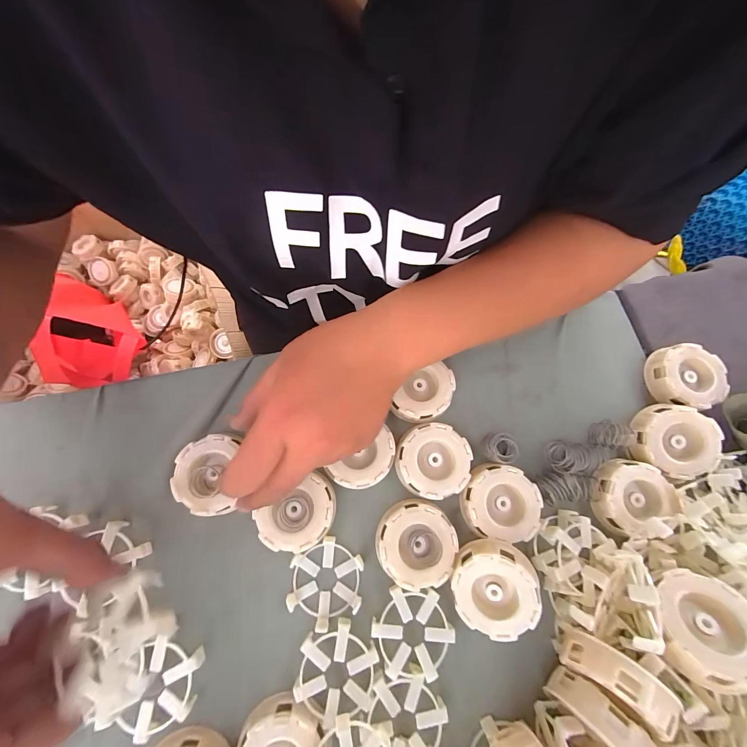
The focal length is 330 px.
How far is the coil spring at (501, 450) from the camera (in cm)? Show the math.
Opposite edges: (483, 448), (518, 448)
Physical span ≈ 3.0 cm
Span in the image = 518 - 483 = 35 px
Distance from the camera = focal length · physical span / span in the image = 330 · 3.0 / 35 = 28.3 cm
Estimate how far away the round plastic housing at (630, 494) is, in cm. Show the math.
Opposite edges: (590, 498), (679, 499)
Physical span ≈ 7.4 cm
Span in the image = √((679 - 590)² + (499 - 498)²) = 89 px
Distance from the camera = focal length · physical span / span in the image = 330 · 7.4 / 89 = 27.4 cm
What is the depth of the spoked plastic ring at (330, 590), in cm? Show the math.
Opposite edges: (325, 537), (325, 632)
Physical span ≈ 7.3 cm
Span in the image = 632 - 537 = 95 px
Distance from the camera = focal length · physical span / span in the image = 330 · 7.3 / 95 = 25.4 cm
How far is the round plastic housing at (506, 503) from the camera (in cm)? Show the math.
Opposite edges: (459, 503), (542, 503)
Physical span ≈ 6.8 cm
Span in the image = 542 - 459 = 83 px
Distance from the camera = focal length · physical span / span in the image = 330 · 6.8 / 83 = 27.0 cm
